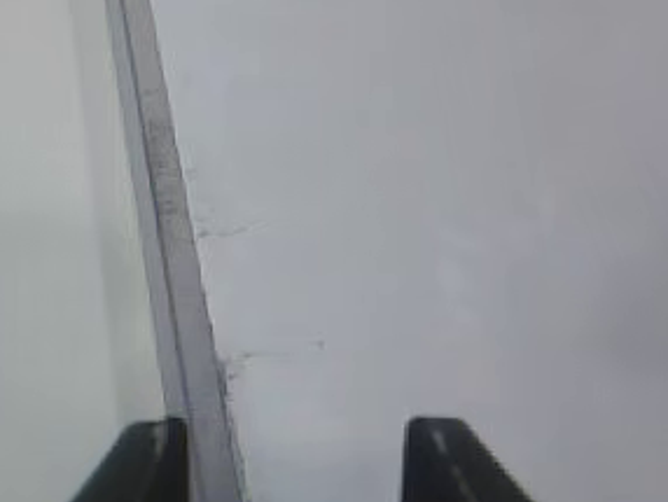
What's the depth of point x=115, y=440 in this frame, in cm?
33.8

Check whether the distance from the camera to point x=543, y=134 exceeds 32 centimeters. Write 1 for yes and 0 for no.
1

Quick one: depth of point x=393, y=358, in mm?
351

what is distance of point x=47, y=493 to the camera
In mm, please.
328

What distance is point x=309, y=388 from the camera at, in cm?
34.6

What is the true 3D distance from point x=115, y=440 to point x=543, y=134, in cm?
17.9

